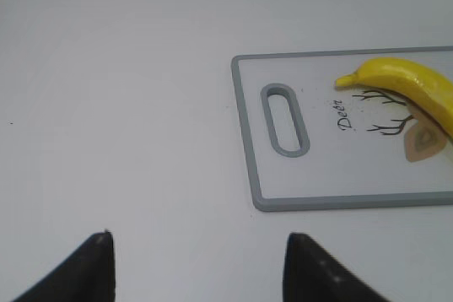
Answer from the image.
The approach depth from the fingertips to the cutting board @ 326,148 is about 30.1 cm.
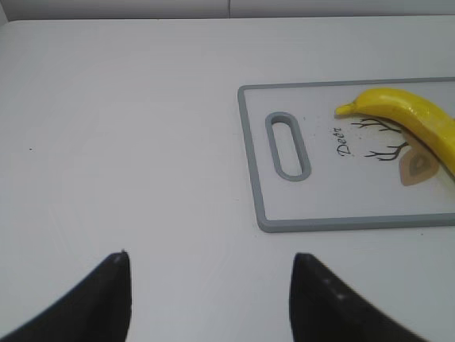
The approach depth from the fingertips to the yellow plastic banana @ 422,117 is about 33.6 cm.
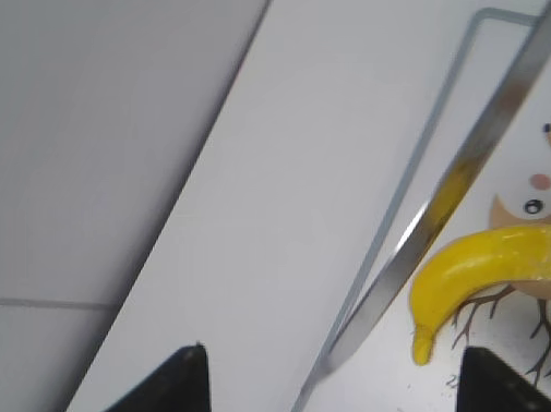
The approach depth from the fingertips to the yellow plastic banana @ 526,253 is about 19.4 cm.
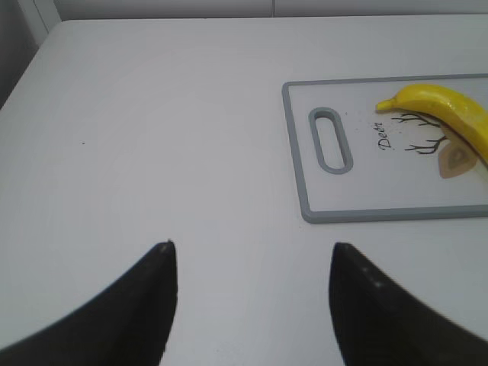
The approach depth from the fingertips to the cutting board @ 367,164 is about 30.2 cm.
